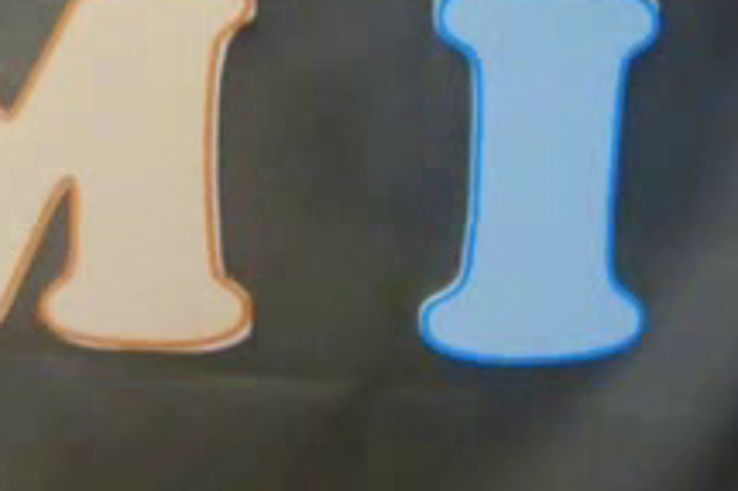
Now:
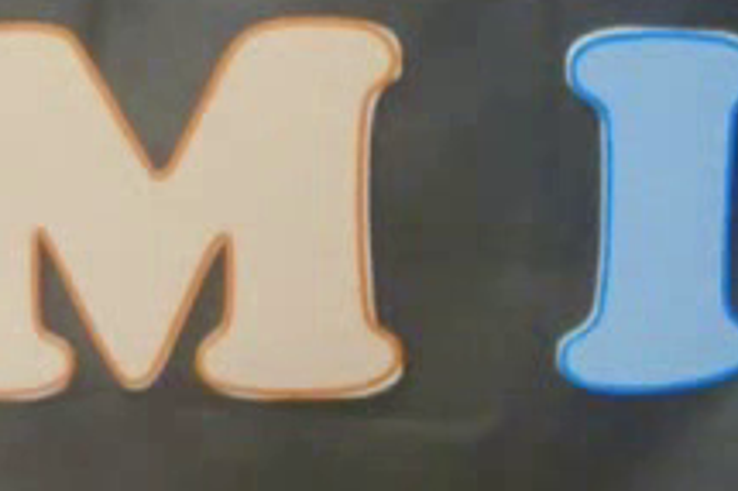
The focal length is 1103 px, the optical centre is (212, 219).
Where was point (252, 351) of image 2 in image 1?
[97, 299]
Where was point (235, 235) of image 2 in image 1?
[80, 178]
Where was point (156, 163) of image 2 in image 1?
[3, 103]
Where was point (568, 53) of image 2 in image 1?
out of view
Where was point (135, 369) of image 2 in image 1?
out of view
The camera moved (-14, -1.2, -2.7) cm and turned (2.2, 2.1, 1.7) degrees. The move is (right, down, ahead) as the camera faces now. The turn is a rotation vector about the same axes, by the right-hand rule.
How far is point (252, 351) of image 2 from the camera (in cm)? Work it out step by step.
In image 1: (97, 299)
Lens distortion: too large to triangulate
Depth by eye ≈ 81.2 cm
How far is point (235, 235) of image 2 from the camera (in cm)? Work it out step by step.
In image 1: (80, 178)
Lens distortion: small
Without the rotation = (80, 178) rotated by (-2.2, -2.1, -1.7) degrees = (38, 225)
Parallax in x = 38 − 235 = -197 px
Pixels from centre = 38 − 212 = -174 px
Depth = (focal length × move right − pixels from centre × move ahead) ÷ parallax = (1103 × (-14) − (-174) × (-2.7)) ÷ (-197) = (-15442 − 469.8) ÷ (-197) = -15911.8 ÷ (-197) = 80.8 cm
